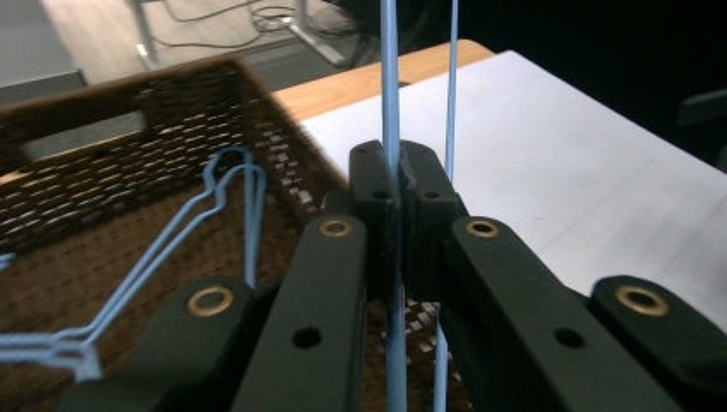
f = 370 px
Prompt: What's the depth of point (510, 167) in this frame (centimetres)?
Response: about 46.4 cm

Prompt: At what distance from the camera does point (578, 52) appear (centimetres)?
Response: about 119.4 cm

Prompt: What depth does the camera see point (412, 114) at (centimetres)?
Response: about 51.0 cm

